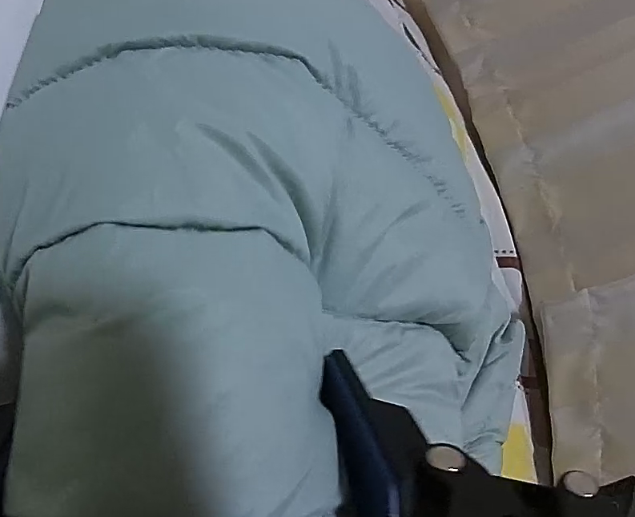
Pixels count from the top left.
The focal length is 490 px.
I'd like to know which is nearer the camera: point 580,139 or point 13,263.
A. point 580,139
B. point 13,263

B.

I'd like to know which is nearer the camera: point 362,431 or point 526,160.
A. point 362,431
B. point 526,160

A.

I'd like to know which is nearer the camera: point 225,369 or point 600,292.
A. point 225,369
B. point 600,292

A.

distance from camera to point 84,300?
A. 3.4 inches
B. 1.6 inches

A.

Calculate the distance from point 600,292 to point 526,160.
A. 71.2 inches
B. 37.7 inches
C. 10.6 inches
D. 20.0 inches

C.

